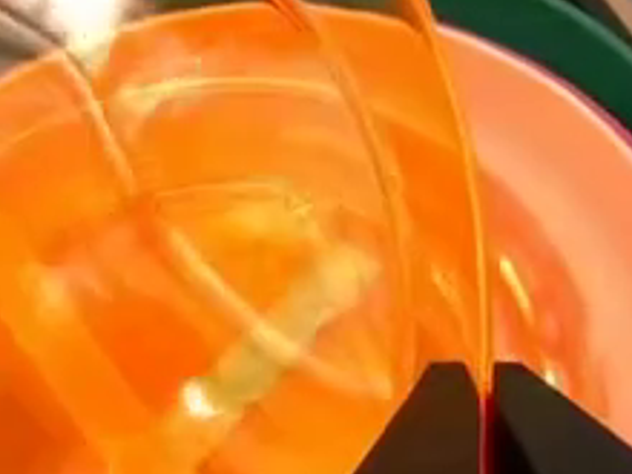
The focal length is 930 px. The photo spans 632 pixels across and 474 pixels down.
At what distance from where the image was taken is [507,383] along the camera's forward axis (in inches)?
3.85

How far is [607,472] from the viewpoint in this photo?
76mm

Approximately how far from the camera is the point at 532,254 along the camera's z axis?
0.179 meters

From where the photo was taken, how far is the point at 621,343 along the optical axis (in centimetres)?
16.3

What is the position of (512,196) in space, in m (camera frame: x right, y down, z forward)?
(0.040, -0.008, 0.186)

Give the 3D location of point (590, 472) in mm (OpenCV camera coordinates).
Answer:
(23, 20, 76)

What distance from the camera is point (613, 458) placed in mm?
78

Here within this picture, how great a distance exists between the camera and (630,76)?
19.7 centimetres

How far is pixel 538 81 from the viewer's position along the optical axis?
197mm

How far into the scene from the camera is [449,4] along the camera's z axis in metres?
0.224

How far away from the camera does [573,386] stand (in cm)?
16.3
